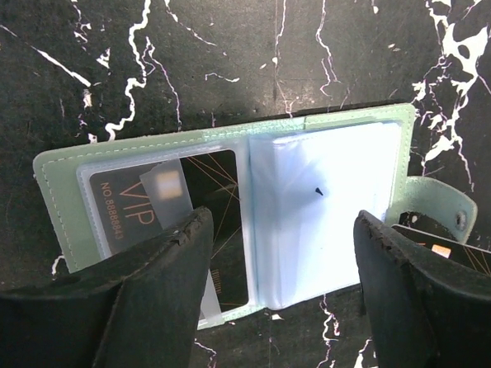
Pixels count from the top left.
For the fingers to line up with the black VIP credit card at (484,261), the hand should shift 9.8 centimetres to the right.
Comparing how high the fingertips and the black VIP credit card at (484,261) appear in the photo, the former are higher.
